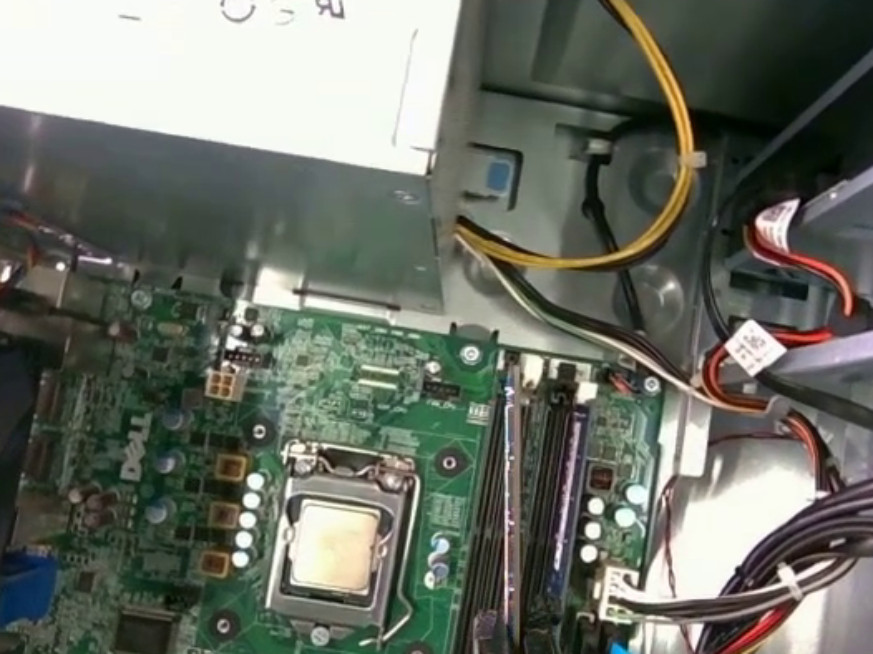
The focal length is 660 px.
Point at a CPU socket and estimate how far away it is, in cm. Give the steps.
Position in the image: (346, 527)
Edges: (334, 636), (359, 450)
Span in pixels = sqrt((359 - 334)**2 + (636 - 450)**2) = 188 px
Real span ~ 7.1 cm
Distance from the camera = focal length * real span / span in pixels = 660 * 7.1 / 188 = 24.9 cm
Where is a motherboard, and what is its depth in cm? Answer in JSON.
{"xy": [261, 527], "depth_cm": 25.2}
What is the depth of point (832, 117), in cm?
20.2
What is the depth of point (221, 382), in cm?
24.8
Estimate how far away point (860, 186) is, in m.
0.180
